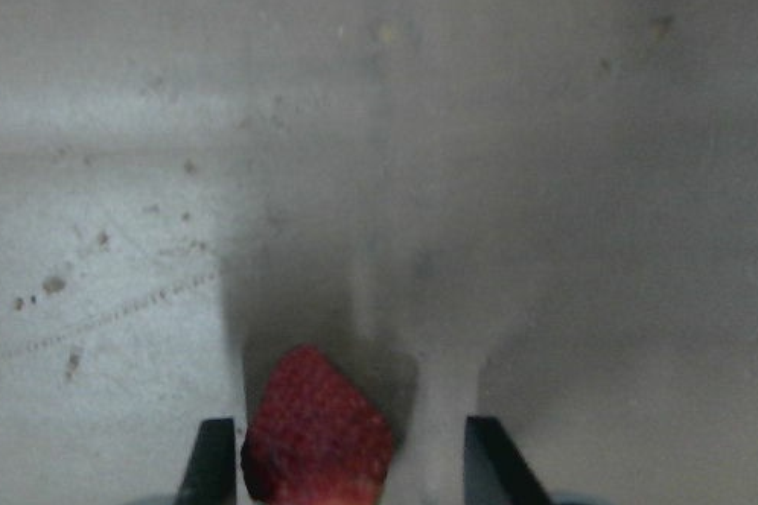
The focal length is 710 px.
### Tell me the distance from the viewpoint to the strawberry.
roughly 0.136 m

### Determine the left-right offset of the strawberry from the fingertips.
left 0.008 m

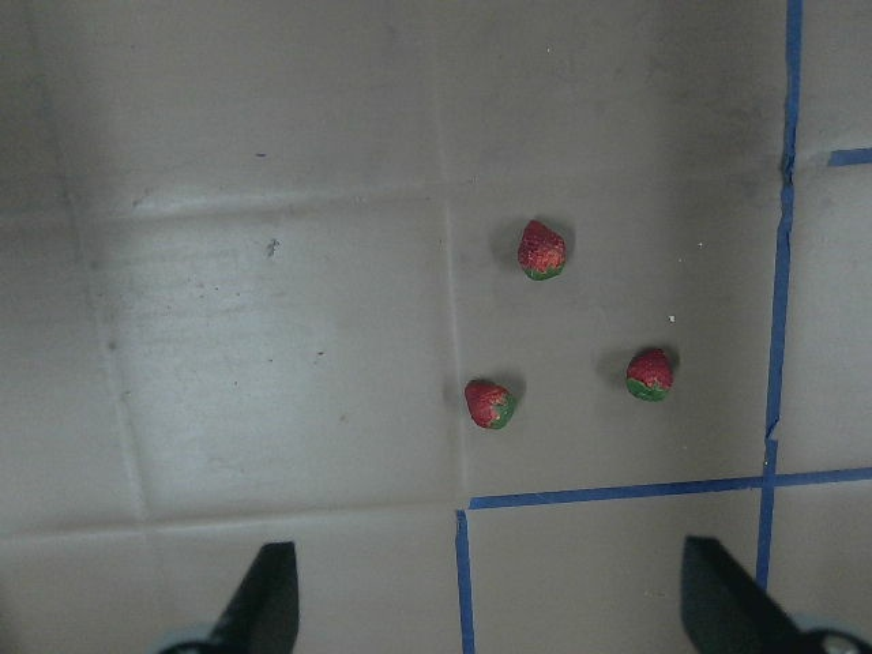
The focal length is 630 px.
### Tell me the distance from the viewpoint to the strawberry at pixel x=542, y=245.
roughly 0.409 m

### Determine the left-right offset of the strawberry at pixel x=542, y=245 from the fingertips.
right 0.053 m

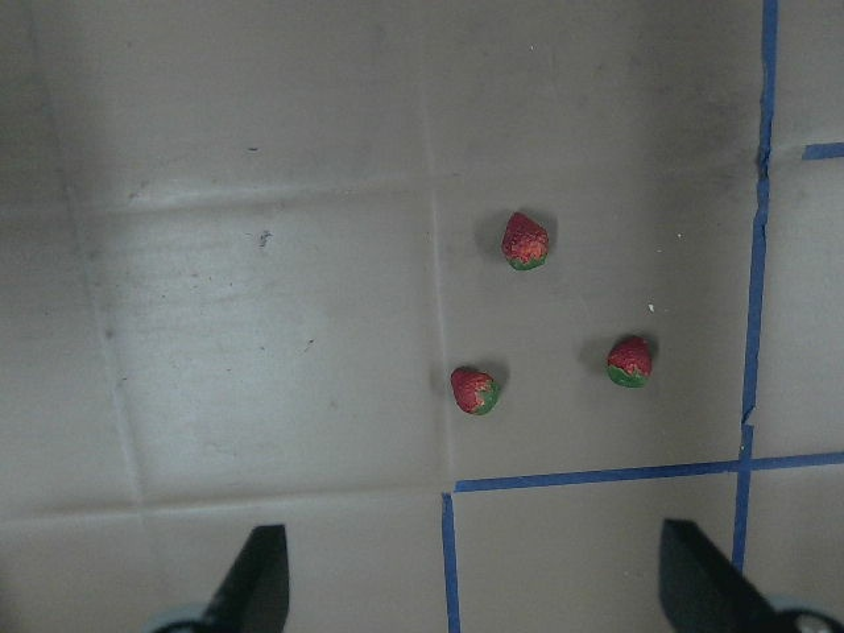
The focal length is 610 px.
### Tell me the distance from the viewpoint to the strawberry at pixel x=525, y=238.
roughly 0.408 m

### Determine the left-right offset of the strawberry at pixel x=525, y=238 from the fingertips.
right 0.053 m

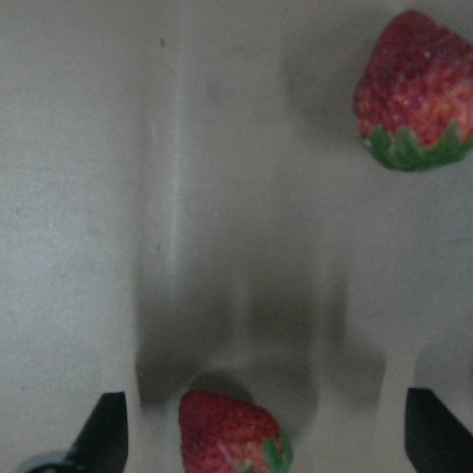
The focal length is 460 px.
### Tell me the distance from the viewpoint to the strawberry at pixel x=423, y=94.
roughly 0.101 m

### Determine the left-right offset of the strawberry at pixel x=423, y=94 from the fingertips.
right 0.031 m

